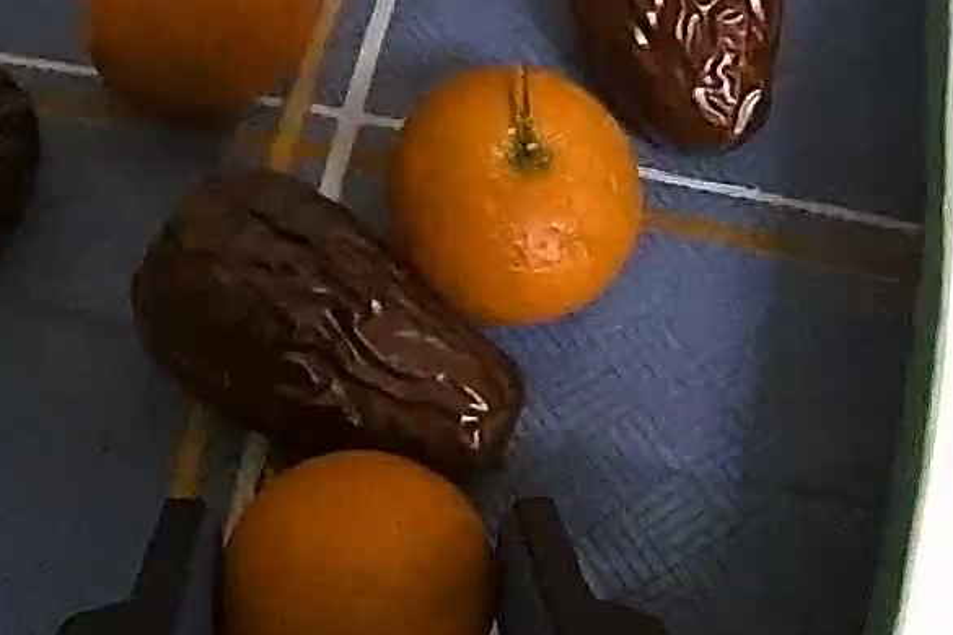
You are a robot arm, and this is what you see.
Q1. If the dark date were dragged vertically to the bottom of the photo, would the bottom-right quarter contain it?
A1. No

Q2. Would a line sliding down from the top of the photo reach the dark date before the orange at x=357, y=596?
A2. Yes

